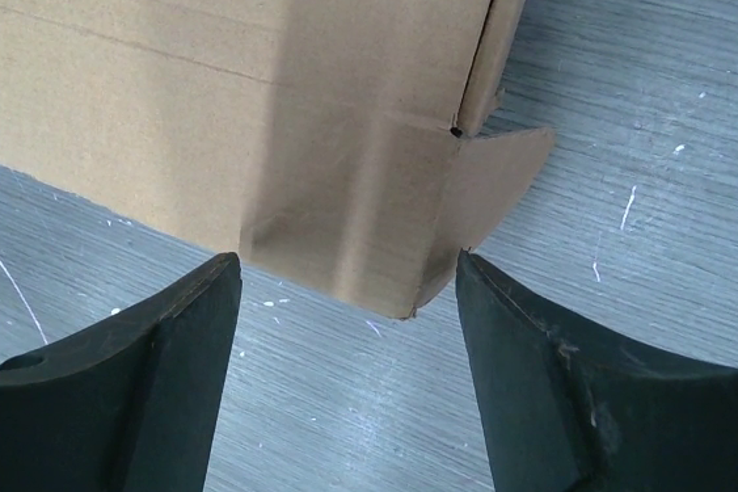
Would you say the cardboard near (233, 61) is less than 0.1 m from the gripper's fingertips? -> Yes
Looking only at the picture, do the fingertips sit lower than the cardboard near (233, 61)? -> Yes
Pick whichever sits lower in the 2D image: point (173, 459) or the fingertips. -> Point (173, 459)
